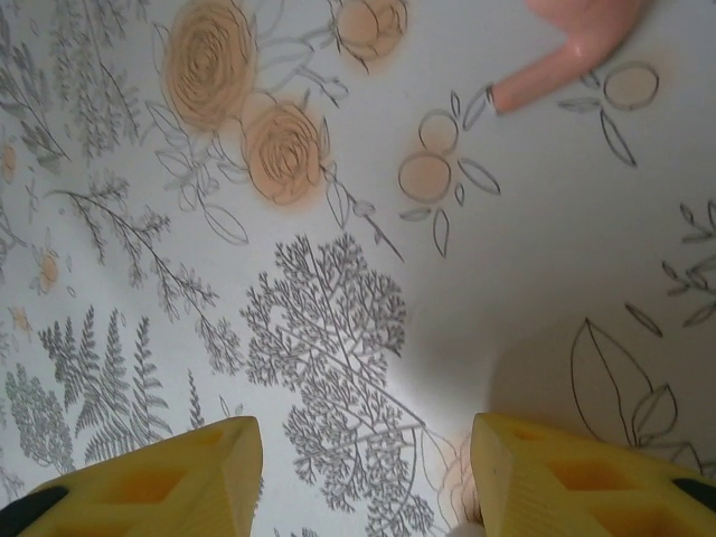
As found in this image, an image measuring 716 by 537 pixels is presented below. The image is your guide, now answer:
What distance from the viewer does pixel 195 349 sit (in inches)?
5.87

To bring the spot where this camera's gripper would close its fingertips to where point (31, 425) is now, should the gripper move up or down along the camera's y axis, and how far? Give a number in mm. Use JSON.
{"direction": "down", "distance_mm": 47}

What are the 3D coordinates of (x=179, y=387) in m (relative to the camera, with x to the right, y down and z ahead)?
(-0.065, 0.043, 0.157)

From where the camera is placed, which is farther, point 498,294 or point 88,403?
point 88,403

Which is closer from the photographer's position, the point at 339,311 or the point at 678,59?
the point at 678,59

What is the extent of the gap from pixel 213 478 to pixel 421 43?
0.095 meters

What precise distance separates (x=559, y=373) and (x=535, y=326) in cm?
1.1

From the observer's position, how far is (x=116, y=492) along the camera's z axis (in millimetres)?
65

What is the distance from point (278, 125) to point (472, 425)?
0.092 metres

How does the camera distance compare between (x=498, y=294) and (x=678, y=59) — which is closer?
(x=678, y=59)

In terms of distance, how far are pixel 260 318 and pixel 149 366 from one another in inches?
2.50

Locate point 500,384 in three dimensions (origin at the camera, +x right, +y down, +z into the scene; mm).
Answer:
(31, 26, 96)

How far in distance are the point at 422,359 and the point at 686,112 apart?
71 millimetres

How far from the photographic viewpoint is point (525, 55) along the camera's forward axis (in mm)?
86

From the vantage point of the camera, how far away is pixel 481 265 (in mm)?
96

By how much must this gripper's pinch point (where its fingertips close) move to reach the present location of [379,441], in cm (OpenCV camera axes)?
(0.4, 1.0, 2.1)

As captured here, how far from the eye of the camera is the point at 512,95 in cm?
8.7

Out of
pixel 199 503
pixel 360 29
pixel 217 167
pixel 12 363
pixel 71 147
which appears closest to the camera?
pixel 199 503

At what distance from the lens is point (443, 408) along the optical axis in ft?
0.342

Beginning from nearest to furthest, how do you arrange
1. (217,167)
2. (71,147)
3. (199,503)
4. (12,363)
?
1. (199,503)
2. (217,167)
3. (71,147)
4. (12,363)

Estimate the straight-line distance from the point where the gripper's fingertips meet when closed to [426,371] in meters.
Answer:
0.022

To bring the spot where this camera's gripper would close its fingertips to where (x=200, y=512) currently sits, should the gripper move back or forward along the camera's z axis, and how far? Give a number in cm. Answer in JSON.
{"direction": "back", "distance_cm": 3.2}

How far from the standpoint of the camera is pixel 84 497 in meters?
0.061

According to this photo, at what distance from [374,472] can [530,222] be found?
0.077 meters

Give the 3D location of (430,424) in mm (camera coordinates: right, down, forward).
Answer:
(17, 38, 107)

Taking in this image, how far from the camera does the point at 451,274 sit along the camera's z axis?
99mm

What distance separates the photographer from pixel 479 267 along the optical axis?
0.096m
